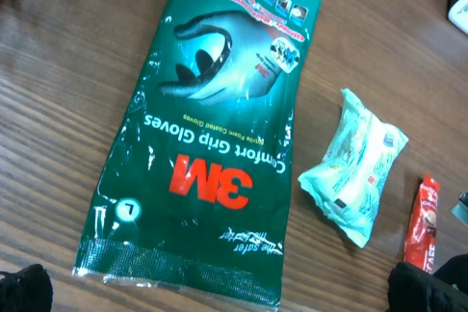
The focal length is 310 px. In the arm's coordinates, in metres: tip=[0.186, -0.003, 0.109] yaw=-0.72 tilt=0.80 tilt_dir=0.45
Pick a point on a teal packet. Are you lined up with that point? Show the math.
Teal packet: at (184, 232)
Spot straight below the gripper: (156, 267)
Gap right in the picture: about 0.017 m
Gap up in the picture: about 0.023 m
Picture right, in the arm's axes = (cos(yaw), sin(yaw)) = (cos(-0.72), sin(-0.72)) = (0.752, -0.659)
Picture up, in the arm's axes = (-sin(yaw), cos(yaw)) = (0.659, 0.752)
Move = gap right * picture right + gap up * picture up = 0.017 * (0.752, -0.659) + 0.023 * (0.659, 0.752) = (0.028, 0.006) m
Target = tip + move = (0.186, -0.003) + (0.028, 0.006) = (0.214, 0.003) m
Length of the move = sqrt(0.028^2 + 0.006^2) = 0.029 m
Lined up (within 0.02 m)? 0.029 >= 0.02, so no
